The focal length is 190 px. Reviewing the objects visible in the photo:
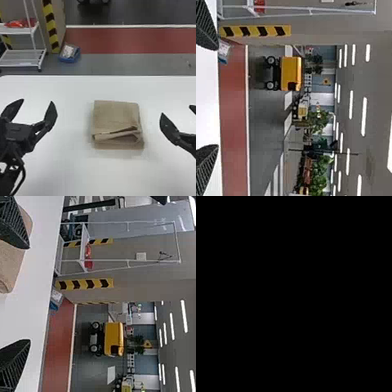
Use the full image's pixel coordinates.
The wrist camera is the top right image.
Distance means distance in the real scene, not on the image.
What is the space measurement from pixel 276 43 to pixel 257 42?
254 mm

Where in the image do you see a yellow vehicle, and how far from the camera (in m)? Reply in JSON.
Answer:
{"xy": [290, 73], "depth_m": 4.088}

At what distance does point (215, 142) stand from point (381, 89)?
4933 millimetres

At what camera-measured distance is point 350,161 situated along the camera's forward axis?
319.73 inches

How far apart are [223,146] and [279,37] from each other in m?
1.542

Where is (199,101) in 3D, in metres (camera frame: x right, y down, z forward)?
(-0.225, 0.007, 0.455)

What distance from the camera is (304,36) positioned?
2225 millimetres

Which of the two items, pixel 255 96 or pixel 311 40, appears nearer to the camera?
pixel 311 40

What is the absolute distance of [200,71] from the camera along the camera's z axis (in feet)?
1.507

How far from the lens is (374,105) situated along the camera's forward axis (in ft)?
17.742

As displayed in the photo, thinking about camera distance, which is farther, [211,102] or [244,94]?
[244,94]

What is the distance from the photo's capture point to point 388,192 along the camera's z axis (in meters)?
4.230

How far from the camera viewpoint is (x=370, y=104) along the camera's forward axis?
5811mm

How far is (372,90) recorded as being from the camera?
18.281 feet

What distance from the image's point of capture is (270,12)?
1975 millimetres

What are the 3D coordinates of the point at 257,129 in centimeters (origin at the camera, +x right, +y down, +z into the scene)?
(-70.6, 61.9, 378.0)

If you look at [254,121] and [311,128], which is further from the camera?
[311,128]

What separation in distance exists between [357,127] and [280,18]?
6360mm
